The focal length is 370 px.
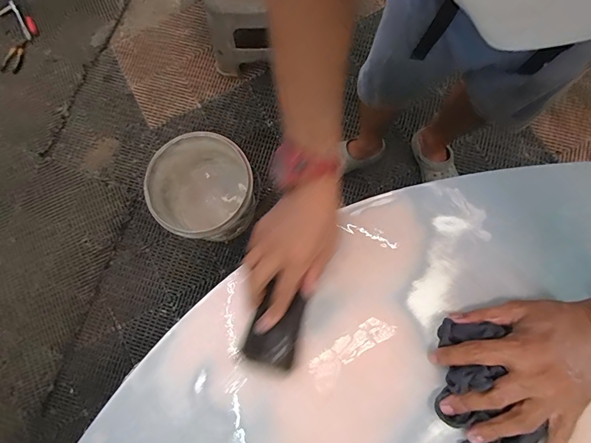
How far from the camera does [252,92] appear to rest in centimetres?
138.7

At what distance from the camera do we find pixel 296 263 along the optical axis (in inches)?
16.32

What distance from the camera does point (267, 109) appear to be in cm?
137.0

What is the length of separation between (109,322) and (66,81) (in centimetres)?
93.4

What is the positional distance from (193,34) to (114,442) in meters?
1.426

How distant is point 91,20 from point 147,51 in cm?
26.6

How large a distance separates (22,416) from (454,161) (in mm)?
1626

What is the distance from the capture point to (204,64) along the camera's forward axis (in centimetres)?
140.1

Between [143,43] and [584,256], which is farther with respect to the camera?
[143,43]

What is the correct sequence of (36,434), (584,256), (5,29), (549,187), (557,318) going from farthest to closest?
1. (5,29)
2. (36,434)
3. (549,187)
4. (584,256)
5. (557,318)

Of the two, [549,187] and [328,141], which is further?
[549,187]

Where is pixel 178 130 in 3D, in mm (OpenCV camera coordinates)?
(-441, -341, 1361)

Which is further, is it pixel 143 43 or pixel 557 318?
pixel 143 43

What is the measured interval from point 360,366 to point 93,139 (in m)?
1.326

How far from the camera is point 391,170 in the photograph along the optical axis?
1331mm

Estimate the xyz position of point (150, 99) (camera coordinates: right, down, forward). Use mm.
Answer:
(-556, -468, 1381)

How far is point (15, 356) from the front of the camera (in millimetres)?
1173

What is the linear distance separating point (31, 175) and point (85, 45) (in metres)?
0.552

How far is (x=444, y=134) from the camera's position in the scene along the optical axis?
1.246m

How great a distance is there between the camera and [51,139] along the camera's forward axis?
4.329ft

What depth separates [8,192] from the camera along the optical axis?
1274 mm

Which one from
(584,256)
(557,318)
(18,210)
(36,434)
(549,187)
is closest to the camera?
(557,318)

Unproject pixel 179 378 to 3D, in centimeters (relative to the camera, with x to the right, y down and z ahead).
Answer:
(-14.8, 19.9, 45.9)
